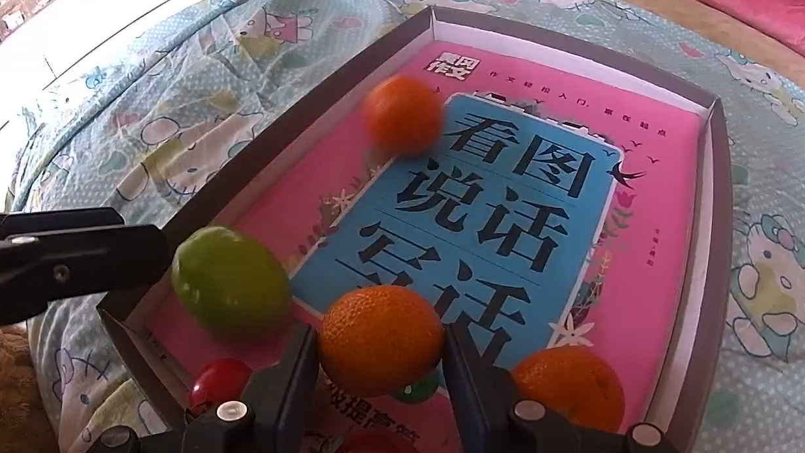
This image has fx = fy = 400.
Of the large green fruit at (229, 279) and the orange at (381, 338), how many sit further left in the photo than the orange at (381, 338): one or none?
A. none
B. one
B
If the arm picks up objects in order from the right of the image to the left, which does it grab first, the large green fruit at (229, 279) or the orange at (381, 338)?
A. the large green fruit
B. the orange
B
